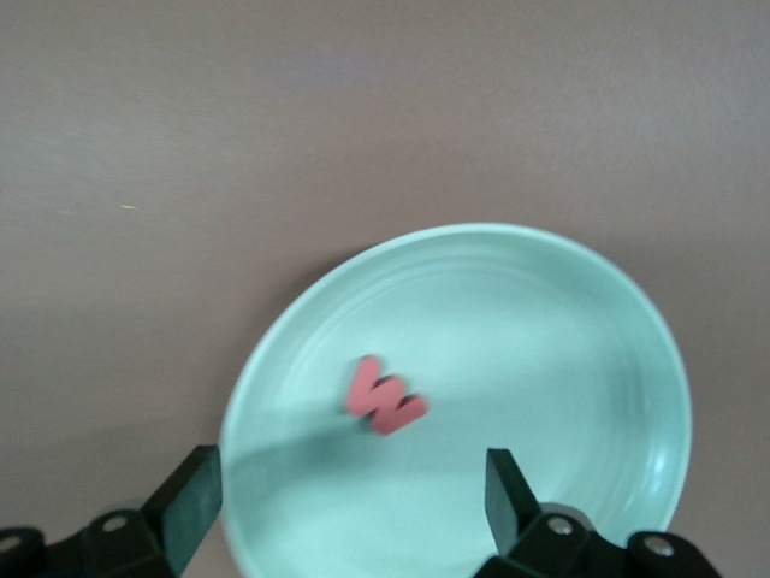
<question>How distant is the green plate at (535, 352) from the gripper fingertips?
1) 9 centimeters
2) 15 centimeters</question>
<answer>1</answer>
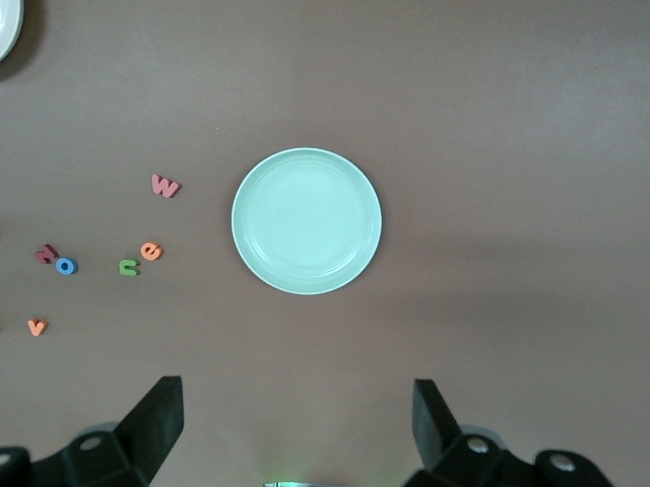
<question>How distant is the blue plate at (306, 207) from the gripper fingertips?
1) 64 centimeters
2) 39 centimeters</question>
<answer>2</answer>
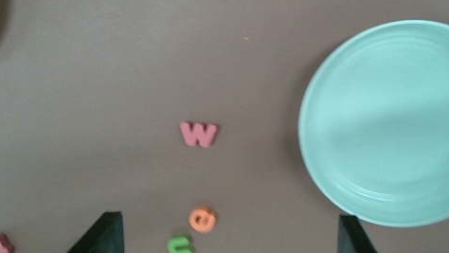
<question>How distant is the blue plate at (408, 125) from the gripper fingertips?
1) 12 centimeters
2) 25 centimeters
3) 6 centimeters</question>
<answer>2</answer>
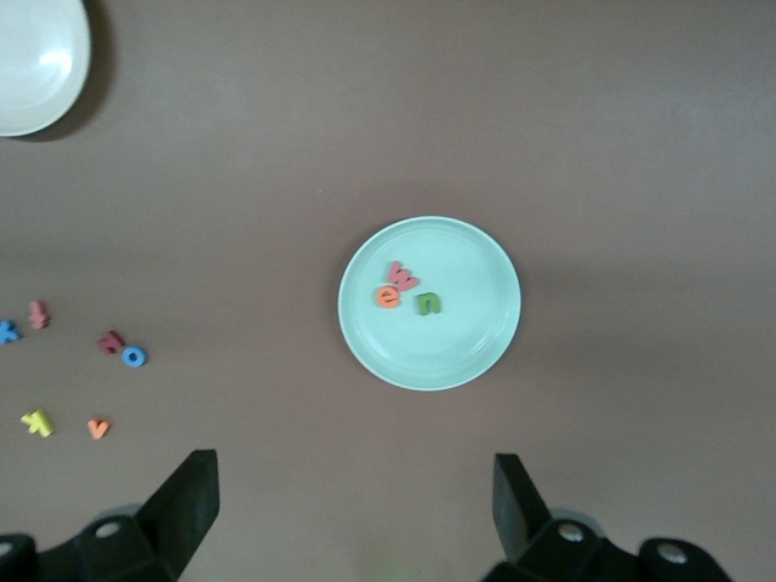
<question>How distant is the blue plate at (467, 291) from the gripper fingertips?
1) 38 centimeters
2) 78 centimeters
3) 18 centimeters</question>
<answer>1</answer>
